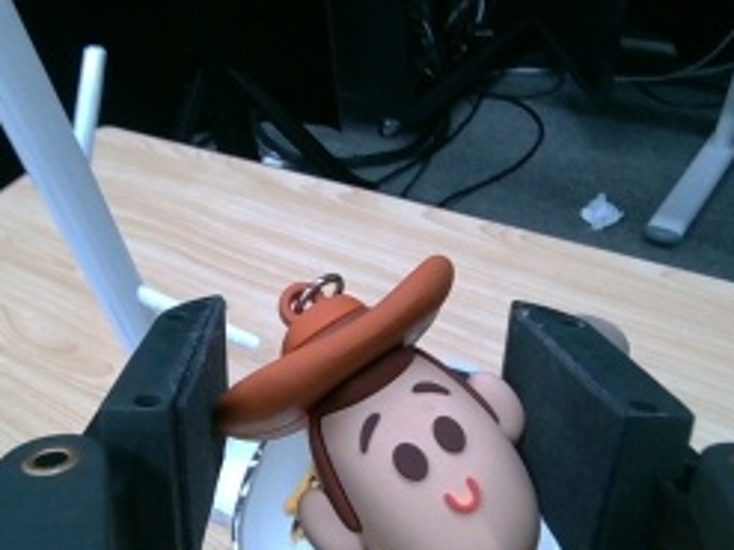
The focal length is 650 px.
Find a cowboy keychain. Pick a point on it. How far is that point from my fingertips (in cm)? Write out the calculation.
Where the fingertips would meet: pixel (364, 367), depth ~ 11.2 cm
Cowboy keychain: pixel (417, 500), depth ~ 8.5 cm
Forward = object depth - fingertip depth = 8.5 - 11.2 = -2.7 cm
Right of the fingertips ~ 0.5 cm
Down from the fingertips ~ 1.6 cm
Total distance = sqrt(forward**2 + right**2 + down**2) = sqrt((-2.7)**2 + 0.5**2 + 1.6**2) = 3.2 cm
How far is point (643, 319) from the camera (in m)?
0.38
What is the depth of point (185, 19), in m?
1.44
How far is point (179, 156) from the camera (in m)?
0.60
